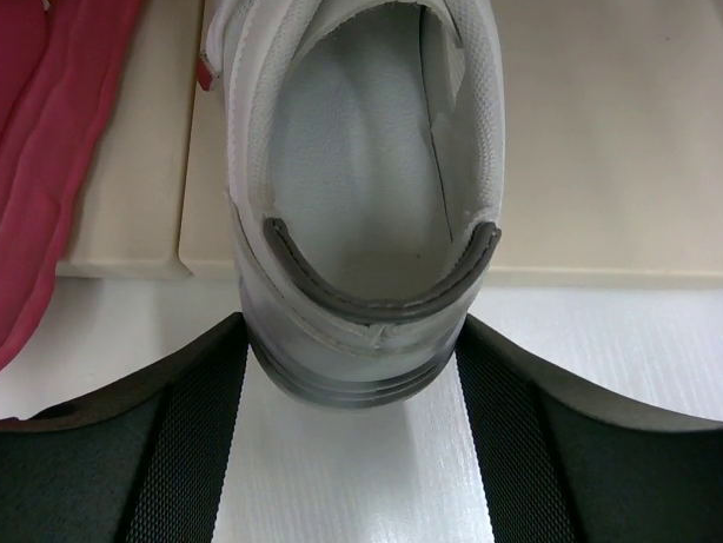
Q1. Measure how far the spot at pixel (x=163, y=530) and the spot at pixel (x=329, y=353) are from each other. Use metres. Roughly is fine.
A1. ~0.05 m

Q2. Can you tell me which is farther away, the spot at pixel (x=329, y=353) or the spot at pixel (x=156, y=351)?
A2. The farther one is the spot at pixel (x=156, y=351).

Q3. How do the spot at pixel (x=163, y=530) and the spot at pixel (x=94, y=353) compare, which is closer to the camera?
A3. The spot at pixel (x=163, y=530) is nearer.

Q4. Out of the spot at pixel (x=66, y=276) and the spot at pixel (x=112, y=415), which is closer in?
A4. Closer: the spot at pixel (x=112, y=415)

